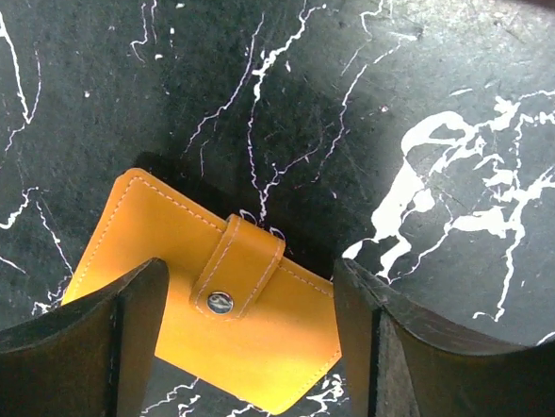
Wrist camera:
Range to the tan card holder at (219, 304)?
(a) 539mm (b) 283mm (c) 148mm (d) 1029mm
Answer: c
Estimate, in the real 3D scene, the distance from the surface at (350, 162) to the tan card holder at (219, 304).
(a) 69mm (b) 309mm (c) 146mm
Answer: a
Relative to the camera, is the surface at (437, 165) nearer than the surface at (150, 404)?
(a) Yes (b) No
Answer: a
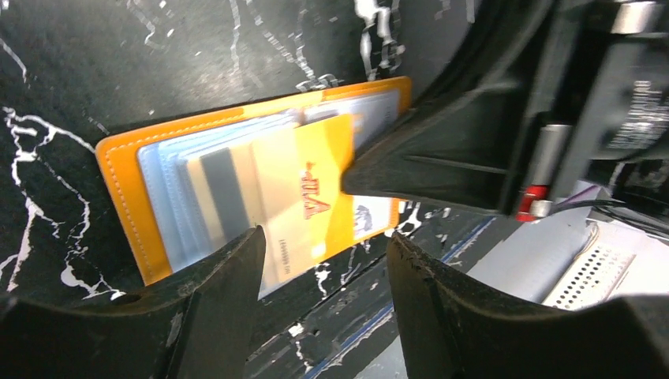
Range to the surface at (303, 31)?
(a) 153mm (b) 72mm
Answer: a
Estimate, in the real 3D scene, the distance from the yellow card marked VIP at (324, 181) to the surface at (377, 19).
(a) 45mm (b) 88mm
Answer: b
Relative to the camera, is the yellow card marked VIP at (324, 181) nearer than the surface at (237, 335)?
(a) No (b) Yes
Answer: a
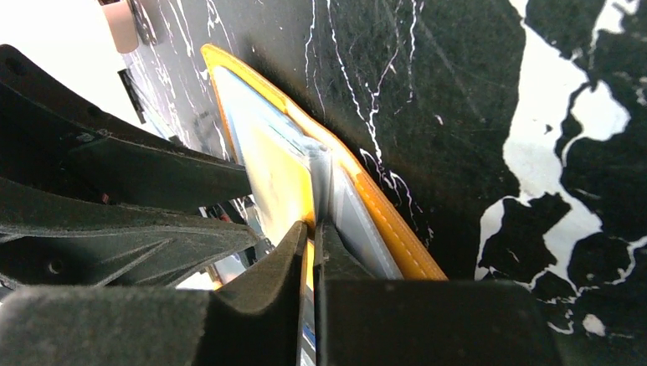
Range to the surface at (450, 28)?
(a) 68mm (b) 116mm
Answer: a
Estimate, in the real 3D scene, the distance from the surface at (208, 183) to the surface at (557, 203).
(a) 160mm (b) 74mm
Answer: a
Relative to the camera, is the surface at (262, 261) nearer than the surface at (208, 183)?
(a) No (b) Yes
Answer: b
